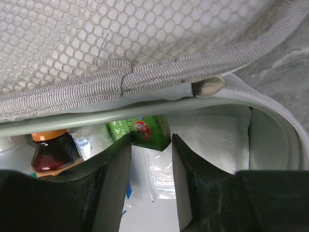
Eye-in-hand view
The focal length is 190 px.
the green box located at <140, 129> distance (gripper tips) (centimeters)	1.6
